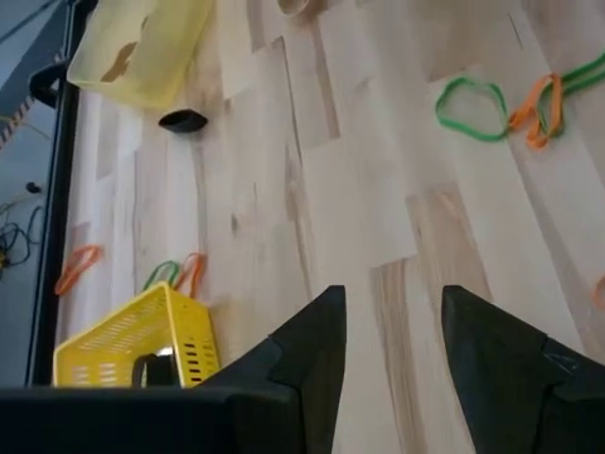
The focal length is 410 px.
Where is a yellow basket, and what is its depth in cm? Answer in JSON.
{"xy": [156, 309], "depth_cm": 36.5}
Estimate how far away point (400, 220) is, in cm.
32.6
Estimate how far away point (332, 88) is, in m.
0.394
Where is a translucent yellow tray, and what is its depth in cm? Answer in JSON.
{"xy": [131, 61], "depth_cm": 45.3}
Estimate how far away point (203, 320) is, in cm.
36.9
